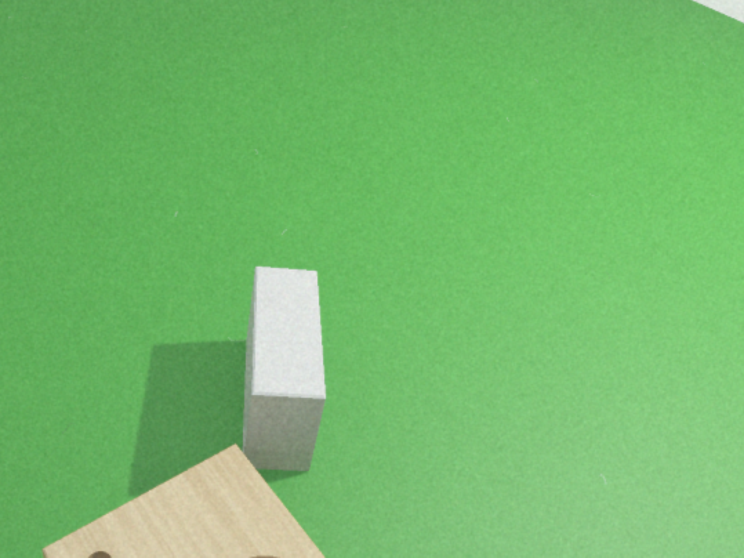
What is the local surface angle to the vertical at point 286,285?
around 90°
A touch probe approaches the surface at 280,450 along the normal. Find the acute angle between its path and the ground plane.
around 0°
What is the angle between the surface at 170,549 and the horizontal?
around 0°
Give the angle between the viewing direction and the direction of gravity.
around 50°
